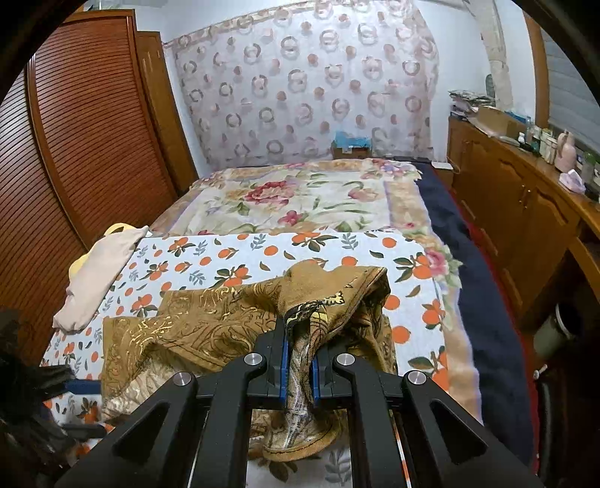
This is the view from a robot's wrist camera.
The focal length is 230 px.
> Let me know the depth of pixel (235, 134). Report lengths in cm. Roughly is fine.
about 191 cm
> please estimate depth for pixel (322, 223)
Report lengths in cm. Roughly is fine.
about 87 cm
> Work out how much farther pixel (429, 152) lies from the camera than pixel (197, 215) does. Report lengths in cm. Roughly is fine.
about 59 cm
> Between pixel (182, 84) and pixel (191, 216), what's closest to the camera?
pixel (191, 216)
